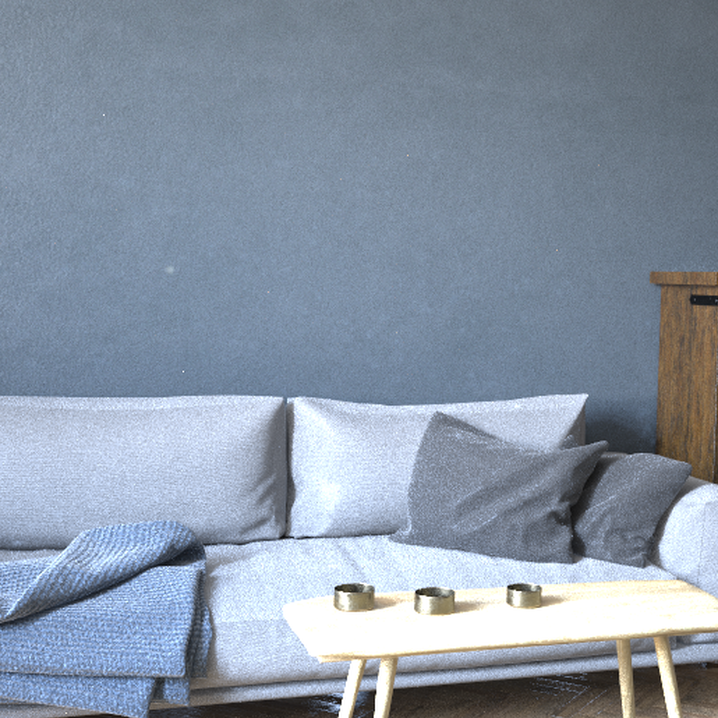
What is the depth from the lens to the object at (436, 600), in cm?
217.5
